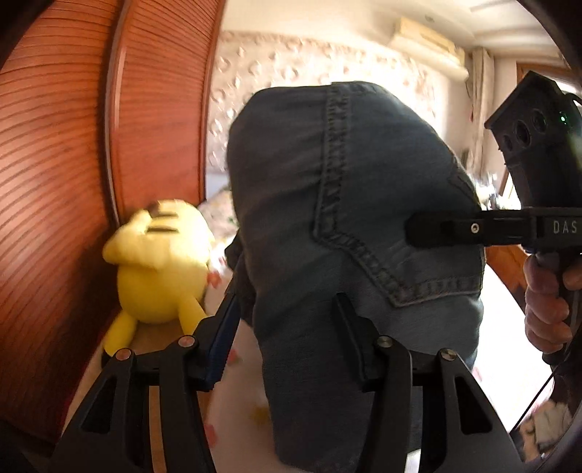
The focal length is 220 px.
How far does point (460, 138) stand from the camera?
1652mm

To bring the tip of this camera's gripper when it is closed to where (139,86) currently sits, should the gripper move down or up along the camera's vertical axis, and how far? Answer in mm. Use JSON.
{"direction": "up", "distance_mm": 499}

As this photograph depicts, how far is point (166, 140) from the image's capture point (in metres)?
0.69

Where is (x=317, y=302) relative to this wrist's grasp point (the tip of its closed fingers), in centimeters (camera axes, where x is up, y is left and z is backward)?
(0.6, -1.7, 1.9)

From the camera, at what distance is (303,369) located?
10.0 centimetres

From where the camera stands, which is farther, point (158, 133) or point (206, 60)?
point (206, 60)

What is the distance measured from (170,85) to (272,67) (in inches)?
52.31

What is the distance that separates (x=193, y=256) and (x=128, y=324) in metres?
0.23

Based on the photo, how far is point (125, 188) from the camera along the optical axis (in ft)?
1.71

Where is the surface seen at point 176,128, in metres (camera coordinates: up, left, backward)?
(0.469, 0.436, -0.744)

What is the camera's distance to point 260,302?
11.4 cm

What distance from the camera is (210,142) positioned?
1854 mm

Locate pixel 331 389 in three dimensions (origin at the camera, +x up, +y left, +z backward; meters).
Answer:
(-0.069, -0.022, -0.091)

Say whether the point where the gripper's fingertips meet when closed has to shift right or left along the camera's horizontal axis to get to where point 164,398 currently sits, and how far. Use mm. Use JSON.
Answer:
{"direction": "left", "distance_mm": 35}

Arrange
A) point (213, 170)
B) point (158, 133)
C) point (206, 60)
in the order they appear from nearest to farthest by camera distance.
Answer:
point (158, 133) < point (206, 60) < point (213, 170)

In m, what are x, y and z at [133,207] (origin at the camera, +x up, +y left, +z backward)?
(0.119, 0.473, -0.581)

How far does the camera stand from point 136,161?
1.786 feet

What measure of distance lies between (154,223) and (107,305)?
30.2 centimetres

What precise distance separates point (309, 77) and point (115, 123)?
5.620 feet

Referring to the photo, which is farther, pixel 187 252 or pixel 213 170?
pixel 213 170

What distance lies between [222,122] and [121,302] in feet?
6.08

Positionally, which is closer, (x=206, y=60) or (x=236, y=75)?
(x=206, y=60)

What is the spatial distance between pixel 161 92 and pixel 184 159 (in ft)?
1.21

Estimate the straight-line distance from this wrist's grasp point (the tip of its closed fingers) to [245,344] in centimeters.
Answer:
14.1

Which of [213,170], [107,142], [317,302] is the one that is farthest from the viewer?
[213,170]

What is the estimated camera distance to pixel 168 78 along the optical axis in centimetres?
55.1

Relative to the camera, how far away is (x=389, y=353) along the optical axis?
0.07 metres
